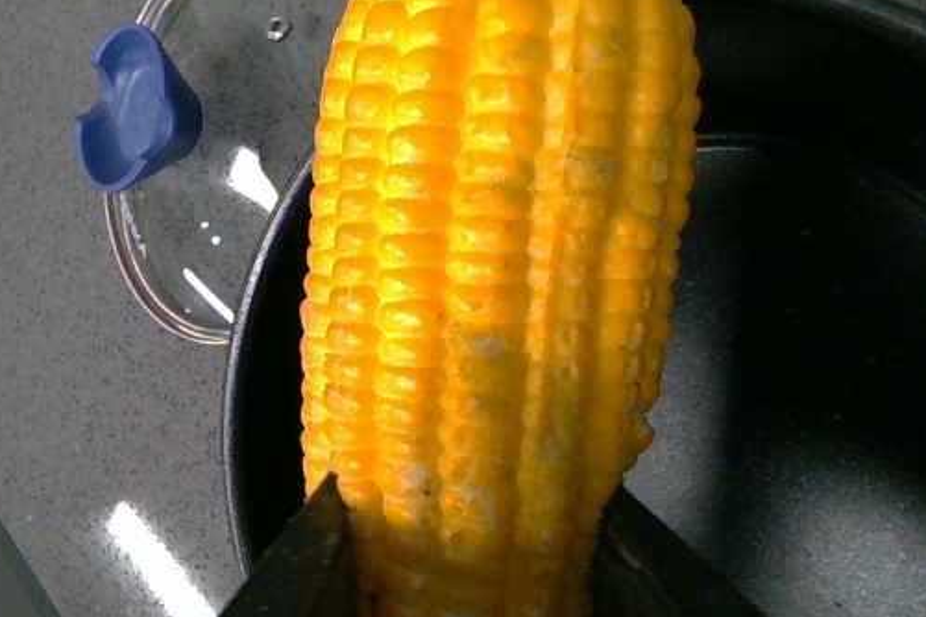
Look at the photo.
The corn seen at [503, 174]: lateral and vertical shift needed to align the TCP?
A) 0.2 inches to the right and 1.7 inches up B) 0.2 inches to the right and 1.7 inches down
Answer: A) 0.2 inches to the right and 1.7 inches up
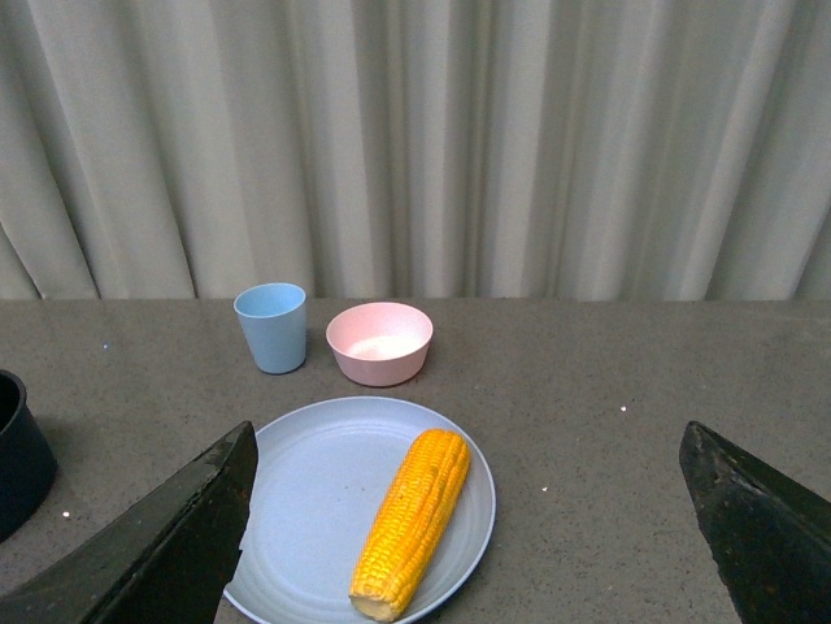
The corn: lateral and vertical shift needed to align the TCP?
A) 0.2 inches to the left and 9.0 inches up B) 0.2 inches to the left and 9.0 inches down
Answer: B) 0.2 inches to the left and 9.0 inches down
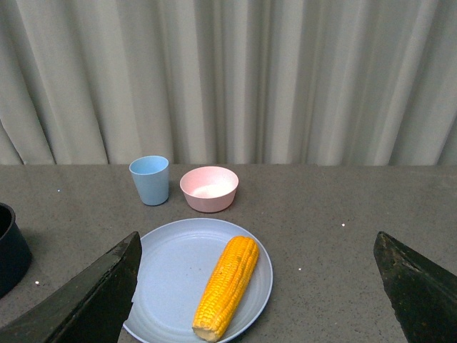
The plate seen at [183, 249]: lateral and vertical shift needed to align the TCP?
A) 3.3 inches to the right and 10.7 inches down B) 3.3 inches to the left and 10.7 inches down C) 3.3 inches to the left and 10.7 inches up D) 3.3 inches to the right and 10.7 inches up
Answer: B) 3.3 inches to the left and 10.7 inches down
